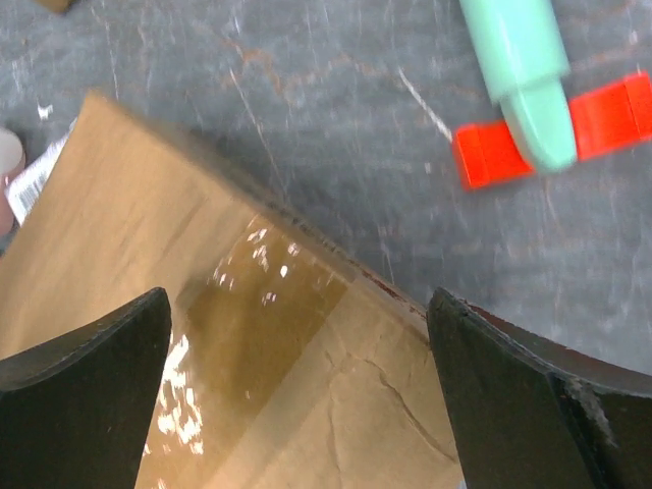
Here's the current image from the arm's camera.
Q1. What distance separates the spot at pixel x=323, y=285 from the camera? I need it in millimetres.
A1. 143 millimetres

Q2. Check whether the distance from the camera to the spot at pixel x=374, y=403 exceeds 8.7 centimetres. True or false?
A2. true

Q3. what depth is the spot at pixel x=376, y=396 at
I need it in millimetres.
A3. 139 millimetres

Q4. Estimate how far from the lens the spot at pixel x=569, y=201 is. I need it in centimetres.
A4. 20.8 centimetres

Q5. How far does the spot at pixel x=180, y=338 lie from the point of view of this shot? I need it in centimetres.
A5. 15.1 centimetres

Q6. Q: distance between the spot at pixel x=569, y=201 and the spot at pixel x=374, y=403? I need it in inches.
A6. 5.4 inches

